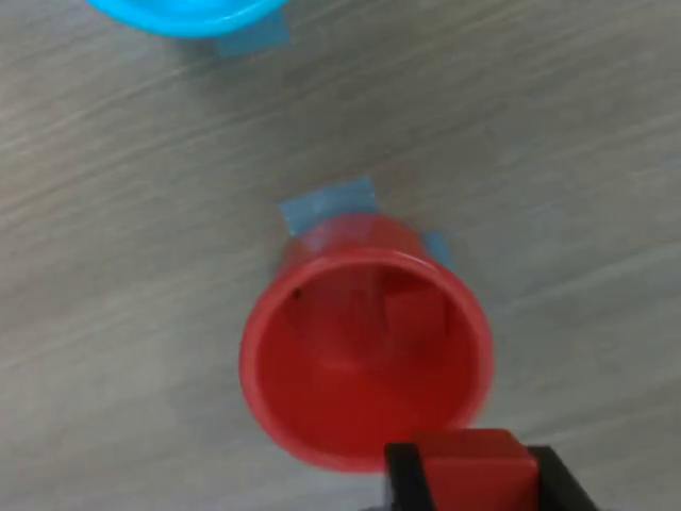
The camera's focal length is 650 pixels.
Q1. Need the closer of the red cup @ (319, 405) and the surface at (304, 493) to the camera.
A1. the red cup @ (319, 405)

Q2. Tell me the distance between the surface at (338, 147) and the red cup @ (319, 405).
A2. ~11.3 cm

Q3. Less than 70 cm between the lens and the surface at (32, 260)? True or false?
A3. true

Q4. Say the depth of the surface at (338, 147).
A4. ~28.9 cm

